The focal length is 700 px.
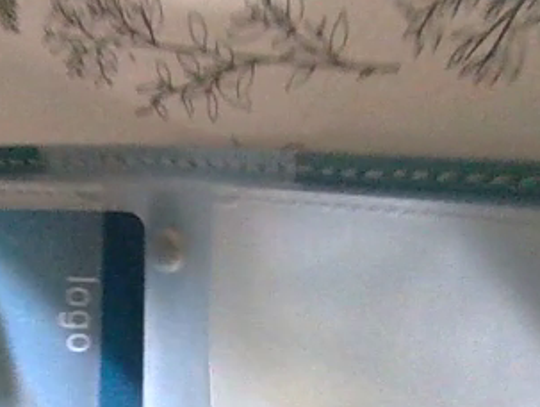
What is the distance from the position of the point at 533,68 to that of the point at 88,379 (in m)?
0.070

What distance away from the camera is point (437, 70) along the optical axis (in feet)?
0.306

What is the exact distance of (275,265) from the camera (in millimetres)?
97

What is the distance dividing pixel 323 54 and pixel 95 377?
0.055 metres

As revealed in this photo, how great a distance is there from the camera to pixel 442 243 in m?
0.090

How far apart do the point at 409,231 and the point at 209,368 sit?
1.36 inches

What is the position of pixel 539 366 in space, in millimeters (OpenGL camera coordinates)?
(31, -19, -86)

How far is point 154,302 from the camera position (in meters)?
0.101

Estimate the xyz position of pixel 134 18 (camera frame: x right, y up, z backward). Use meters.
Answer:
(-0.021, 0.029, -0.111)

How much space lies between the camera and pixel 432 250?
90 mm

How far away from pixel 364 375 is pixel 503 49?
4.3 centimetres

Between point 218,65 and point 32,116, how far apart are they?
0.124 ft

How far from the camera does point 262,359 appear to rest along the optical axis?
0.098m

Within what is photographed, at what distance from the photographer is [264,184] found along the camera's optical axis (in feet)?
0.324

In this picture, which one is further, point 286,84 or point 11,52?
point 11,52

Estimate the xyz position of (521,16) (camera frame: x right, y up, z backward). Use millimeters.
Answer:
(29, 21, -89)

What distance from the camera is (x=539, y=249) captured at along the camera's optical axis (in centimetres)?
8.6

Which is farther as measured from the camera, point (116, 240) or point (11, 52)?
point (11, 52)

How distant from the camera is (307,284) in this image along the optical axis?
0.095 meters

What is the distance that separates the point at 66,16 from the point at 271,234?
0.173 feet
